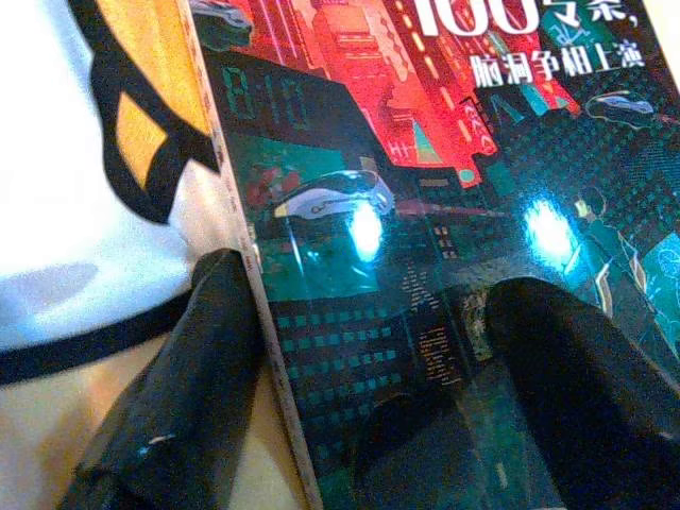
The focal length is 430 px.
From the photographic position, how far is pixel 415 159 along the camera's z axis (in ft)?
0.345

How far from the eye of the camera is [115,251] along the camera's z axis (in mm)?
86

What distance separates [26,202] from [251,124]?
44 mm

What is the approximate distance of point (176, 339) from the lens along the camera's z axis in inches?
2.59

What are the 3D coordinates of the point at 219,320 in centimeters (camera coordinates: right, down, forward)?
(-2.0, 1.0, 7.1)

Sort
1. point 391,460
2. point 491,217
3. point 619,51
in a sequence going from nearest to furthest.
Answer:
point 391,460 < point 491,217 < point 619,51

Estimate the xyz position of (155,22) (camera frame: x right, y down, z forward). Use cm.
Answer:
(-4.3, -5.3, 9.8)

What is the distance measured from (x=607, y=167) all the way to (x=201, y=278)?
0.118 metres

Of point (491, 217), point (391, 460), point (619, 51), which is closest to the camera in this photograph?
point (391, 460)

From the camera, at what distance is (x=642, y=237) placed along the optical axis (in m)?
0.126

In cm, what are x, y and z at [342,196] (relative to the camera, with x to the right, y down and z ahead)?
(0.0, -1.3, 9.5)

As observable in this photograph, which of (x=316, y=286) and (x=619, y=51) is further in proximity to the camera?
(x=619, y=51)

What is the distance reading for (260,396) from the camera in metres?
0.090

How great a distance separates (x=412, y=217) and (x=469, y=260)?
1.8cm

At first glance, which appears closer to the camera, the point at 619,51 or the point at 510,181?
the point at 510,181

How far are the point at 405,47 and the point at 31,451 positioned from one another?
0.385ft

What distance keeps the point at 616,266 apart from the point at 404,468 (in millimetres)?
83

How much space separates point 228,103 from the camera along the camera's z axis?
90 mm

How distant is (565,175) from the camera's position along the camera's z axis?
0.400 feet

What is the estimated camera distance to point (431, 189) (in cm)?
10.5

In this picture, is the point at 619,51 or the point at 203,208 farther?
the point at 619,51

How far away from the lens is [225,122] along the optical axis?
0.290 ft

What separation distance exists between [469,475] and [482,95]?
3.76 inches
